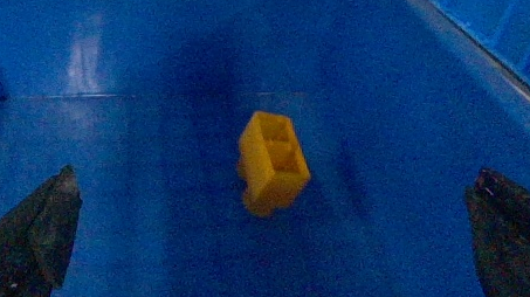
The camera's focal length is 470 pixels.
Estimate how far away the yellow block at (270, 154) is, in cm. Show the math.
True size: about 7.3 cm
Edges: (264, 112), (279, 207)
Size in pixels = sqrt((279 - 264)^2 + (207 - 112)^2) = 96 px
Distance from the camera = focal length * true size / size in pixels = 470 * 7.3 / 96 = 35.7 cm
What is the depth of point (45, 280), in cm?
8.3
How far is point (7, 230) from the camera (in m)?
0.07
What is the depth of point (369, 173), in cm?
36.7
